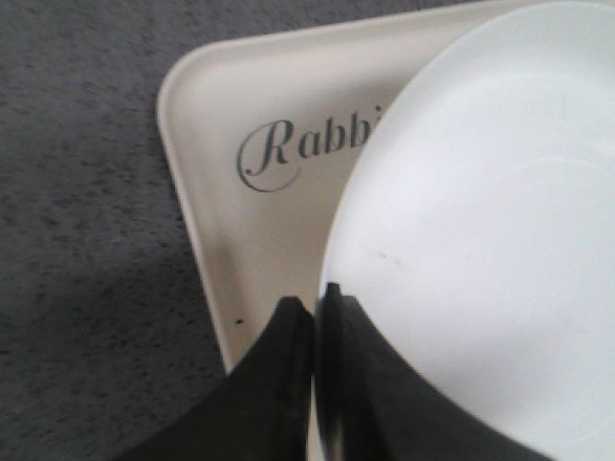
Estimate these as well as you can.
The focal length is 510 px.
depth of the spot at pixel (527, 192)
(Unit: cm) 16.7
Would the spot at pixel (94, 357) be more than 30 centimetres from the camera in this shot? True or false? false
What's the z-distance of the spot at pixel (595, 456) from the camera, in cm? 17.9
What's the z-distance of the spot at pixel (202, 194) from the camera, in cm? 22.0
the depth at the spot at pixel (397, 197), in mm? 148
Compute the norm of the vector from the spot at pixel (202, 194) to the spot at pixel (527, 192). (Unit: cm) 12.8
